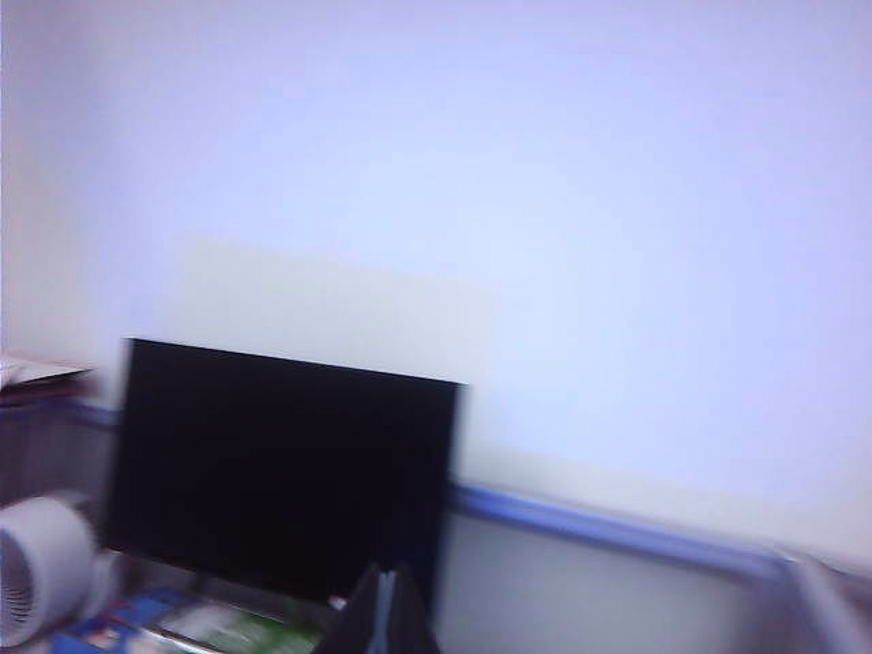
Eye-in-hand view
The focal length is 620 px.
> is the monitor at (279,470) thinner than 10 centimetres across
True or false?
false
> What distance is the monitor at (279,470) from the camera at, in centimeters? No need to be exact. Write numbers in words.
eighty-three centimetres
